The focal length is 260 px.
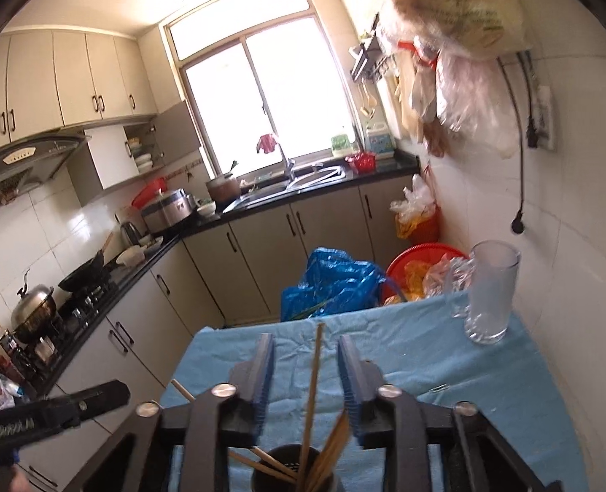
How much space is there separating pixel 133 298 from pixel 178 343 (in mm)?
380

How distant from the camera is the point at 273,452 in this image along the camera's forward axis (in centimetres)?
19.5

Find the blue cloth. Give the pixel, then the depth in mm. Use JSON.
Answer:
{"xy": [456, 388], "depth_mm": 280}

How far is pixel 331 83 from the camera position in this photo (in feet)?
5.219

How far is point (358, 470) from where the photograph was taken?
8.79 inches

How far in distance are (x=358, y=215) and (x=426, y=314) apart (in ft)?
3.119

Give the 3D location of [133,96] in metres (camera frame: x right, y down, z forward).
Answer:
(-1.220, -1.139, 1.362)

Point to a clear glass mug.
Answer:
[490,299]

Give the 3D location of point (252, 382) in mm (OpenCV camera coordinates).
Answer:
(-18, 47, 79)

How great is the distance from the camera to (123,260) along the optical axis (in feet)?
4.141

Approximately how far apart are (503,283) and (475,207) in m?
0.515

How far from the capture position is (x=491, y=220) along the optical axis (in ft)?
1.963

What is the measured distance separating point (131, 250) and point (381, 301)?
1426 millimetres

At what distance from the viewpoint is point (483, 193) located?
602 mm

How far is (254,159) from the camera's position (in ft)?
6.175

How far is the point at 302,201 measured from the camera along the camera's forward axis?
134.3 centimetres

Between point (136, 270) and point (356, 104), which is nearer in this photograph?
point (136, 270)

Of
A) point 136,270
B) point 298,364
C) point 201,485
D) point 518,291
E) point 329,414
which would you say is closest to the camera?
point 201,485

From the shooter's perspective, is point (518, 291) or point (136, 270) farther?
point (136, 270)
